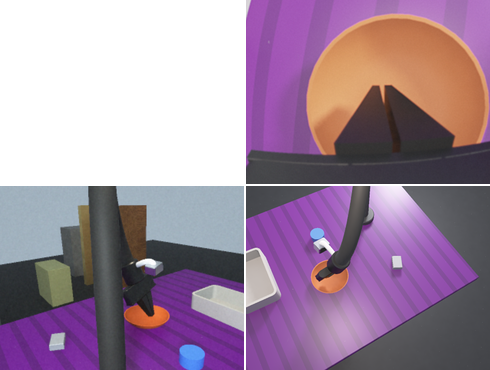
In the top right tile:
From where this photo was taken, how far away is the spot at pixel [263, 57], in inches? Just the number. 7.4
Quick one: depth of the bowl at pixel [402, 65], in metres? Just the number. 0.157
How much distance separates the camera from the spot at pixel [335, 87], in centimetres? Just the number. 16.2
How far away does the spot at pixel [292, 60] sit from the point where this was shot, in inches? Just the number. 7.1
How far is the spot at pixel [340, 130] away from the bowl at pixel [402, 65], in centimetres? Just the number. 7.3
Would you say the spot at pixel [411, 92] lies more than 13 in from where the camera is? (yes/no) No
